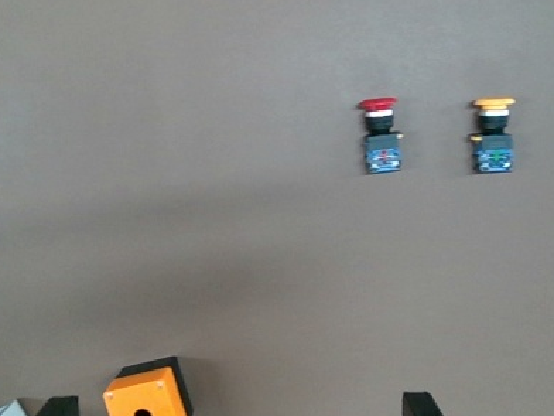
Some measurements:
the surface at (379, 371) camera depth: 642 mm
the surface at (126, 372) depth: 650 mm
estimated depth of the surface at (140, 167): 616 mm
the surface at (293, 193) distance from viewpoint: 612 mm
estimated 3D distance, the surface at (293, 193) to the surface at (313, 64): 141 mm
Distance (the surface at (376, 297), the surface at (140, 167)): 306 mm
